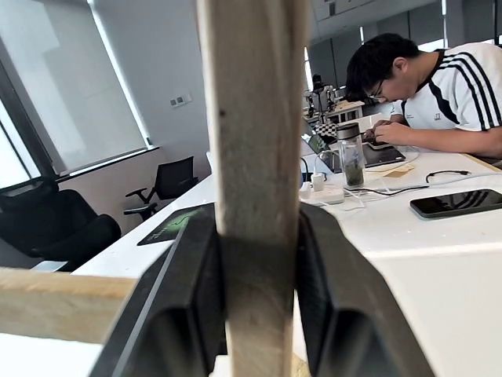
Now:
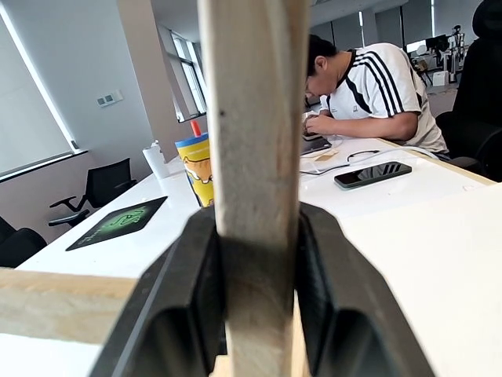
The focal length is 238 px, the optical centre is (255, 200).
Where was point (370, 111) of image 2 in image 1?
[458, 122]
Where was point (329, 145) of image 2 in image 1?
[403, 158]
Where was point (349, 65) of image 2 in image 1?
[434, 67]
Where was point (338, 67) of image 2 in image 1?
[420, 70]
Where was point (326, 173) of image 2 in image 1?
[399, 194]
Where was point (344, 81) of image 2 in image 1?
[427, 85]
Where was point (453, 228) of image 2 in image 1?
out of view
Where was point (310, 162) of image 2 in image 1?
[378, 178]
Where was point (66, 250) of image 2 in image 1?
[137, 244]
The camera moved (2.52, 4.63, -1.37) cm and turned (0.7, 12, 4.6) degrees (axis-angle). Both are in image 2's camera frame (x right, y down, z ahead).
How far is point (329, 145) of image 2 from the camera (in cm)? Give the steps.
Same point in image 1: (403, 158)
Lens distortion: small
Without the rotation = (403, 158) rotated by (-0.7, -12, -4.6) degrees = (338, 156)
Shift in y = 156 - 145 = 11 px
Pixels from centre = 156 - 200 = -44 px
Depth = (focal length × move down - pixels from centre × move ahead) / shift = (238 × 4.63 - (-44) × (-1.37)) / 11 = (1101.94 - 60.28) / 11 = 1041.66 / 11 = 94.7 cm
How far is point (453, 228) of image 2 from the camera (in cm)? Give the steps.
Same point in image 1: out of view, so can't triangulate
Depth ≈ 34.0 cm
